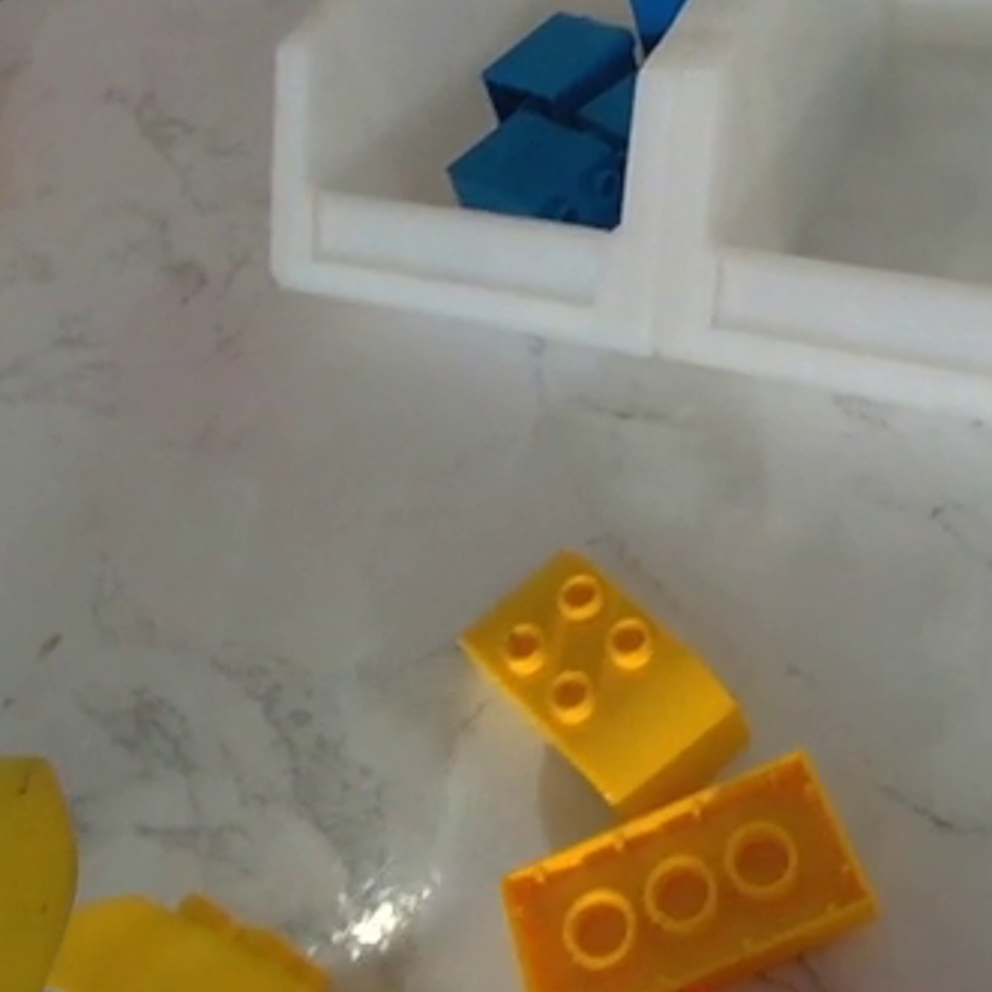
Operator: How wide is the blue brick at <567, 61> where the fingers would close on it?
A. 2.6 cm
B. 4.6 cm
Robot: B
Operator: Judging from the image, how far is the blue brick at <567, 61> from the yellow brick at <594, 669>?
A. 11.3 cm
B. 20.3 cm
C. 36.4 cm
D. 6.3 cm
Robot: B
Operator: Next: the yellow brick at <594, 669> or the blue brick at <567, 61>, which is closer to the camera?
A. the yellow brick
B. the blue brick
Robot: A
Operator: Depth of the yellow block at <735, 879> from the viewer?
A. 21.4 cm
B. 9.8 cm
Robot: A
